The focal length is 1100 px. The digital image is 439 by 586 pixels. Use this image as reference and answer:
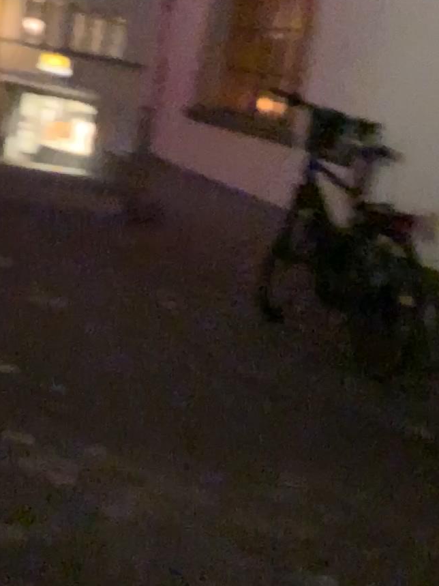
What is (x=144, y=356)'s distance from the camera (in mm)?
4639

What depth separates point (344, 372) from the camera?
485cm

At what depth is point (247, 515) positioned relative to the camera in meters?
3.16

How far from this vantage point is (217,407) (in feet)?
13.5

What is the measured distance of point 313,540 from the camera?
305cm

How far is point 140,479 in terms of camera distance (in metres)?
3.31
